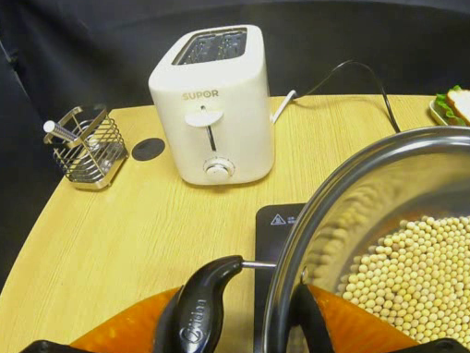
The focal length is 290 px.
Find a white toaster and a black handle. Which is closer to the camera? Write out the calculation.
White toaster: pixel (207, 82), depth ≈ 24.3 cm
Black handle: pixel (199, 299), depth ≈ 11.2 cm
Comparison: 11.2 < 24.3
Closer: black handle
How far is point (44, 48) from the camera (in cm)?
43.5
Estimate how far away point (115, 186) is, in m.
0.346
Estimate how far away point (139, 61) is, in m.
0.487
